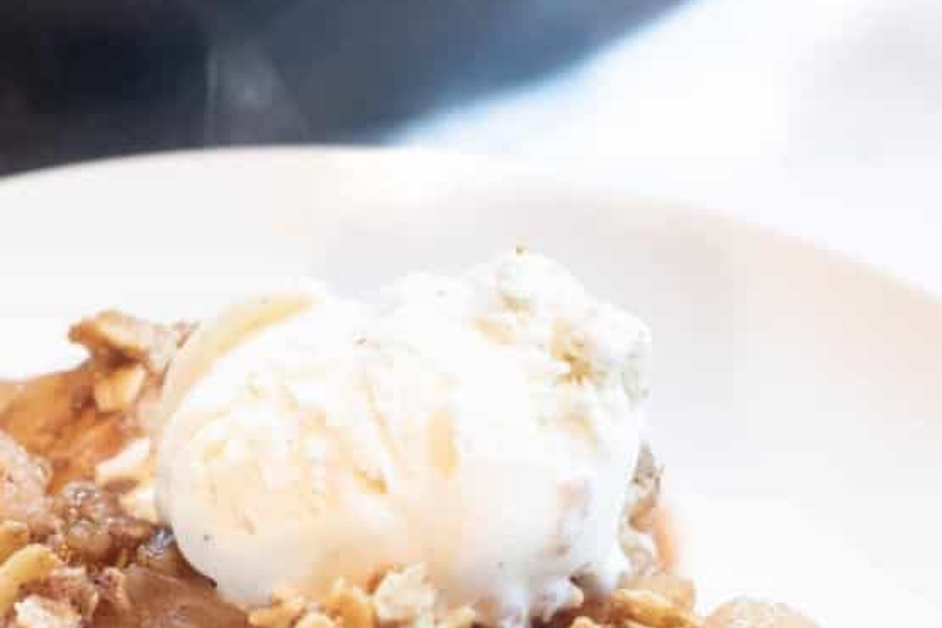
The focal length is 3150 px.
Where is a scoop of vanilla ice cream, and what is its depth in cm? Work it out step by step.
Position in the image: (409, 440)
Endpoints: (158, 460), (642, 420)
Size in the image = √((642 − 158)² + (460 − 420)²) = 486 px
Physical size ≈ 6.0 cm
Distance = focal length × physical size ÷ size in the image = 3150 × 6.0 ÷ 486 = 38.9 cm
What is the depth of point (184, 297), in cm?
48.0
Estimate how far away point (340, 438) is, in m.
0.386
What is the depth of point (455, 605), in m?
0.387
